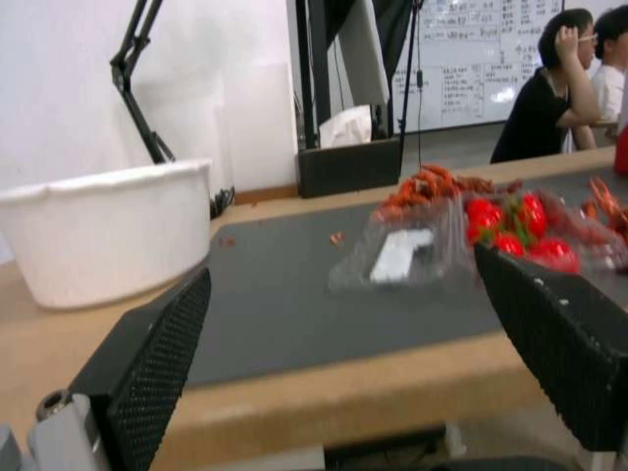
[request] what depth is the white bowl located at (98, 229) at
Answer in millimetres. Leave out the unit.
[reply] 294
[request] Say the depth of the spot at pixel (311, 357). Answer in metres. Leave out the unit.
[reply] 0.204
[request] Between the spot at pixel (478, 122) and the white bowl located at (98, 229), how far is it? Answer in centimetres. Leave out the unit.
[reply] 291.1
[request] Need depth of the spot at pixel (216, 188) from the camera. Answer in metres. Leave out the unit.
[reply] 0.798
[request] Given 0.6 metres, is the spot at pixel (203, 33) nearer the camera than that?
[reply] No
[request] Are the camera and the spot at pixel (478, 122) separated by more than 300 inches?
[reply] No
